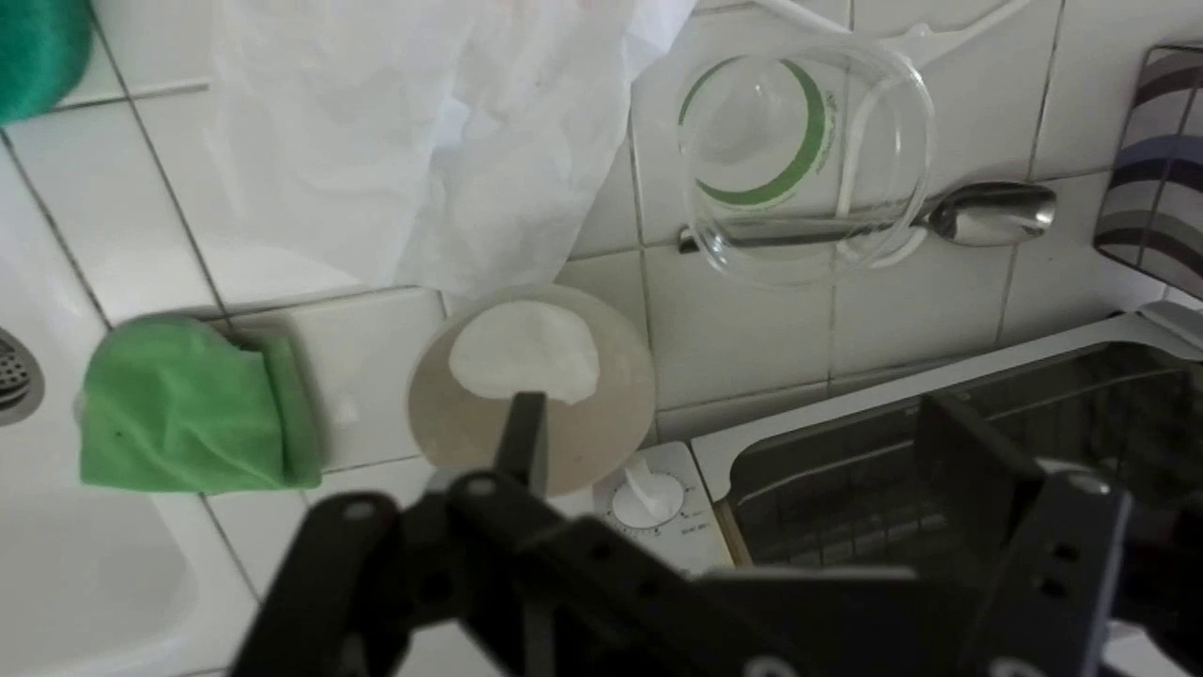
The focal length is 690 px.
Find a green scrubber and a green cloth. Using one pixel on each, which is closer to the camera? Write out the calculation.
Green scrubber: at (60, 34), depth ≈ 26.9 cm
Green cloth: at (198, 421), depth ≈ 36.3 cm
Compare the depths: 26.9 < 36.3
Closer: green scrubber
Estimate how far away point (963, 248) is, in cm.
40.6
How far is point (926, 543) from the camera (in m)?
0.46
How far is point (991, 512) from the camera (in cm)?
13.0
